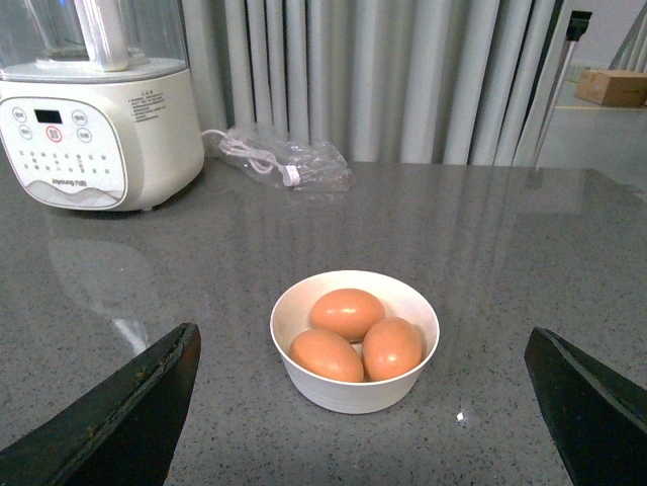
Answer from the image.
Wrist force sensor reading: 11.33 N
(1) Tell which is farther away: the round white bowl seen at (354,390) or the spot at pixel (200,311).
Solution: spot at pixel (200,311)
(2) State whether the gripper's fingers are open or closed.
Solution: Open, wide apart
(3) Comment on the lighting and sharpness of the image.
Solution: The scene is evenly lit and mostly sharp, with some reflections on the tabletop.
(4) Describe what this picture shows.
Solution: A small pale bowl of brown eggs sits on a dark speckled surface between two black gripper fingers, with a white kitchen appliance, a bagged cable and grey curtains behind it.
(5) At what distance from the camera does the spot at pixel (382,271) appear? Answer in cm.
Solution: 42.6
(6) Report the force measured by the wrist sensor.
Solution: The wrist force sensor reads 11.33 N.
(7) Which is closer to the camera if you compare the spot at pixel (110,450) and the spot at pixel (581,341)?
Solution: spot at pixel (110,450)
(8) Less than 10 cm between the lens and the spot at pixel (462,464)? Return a boolean.
Solution: False
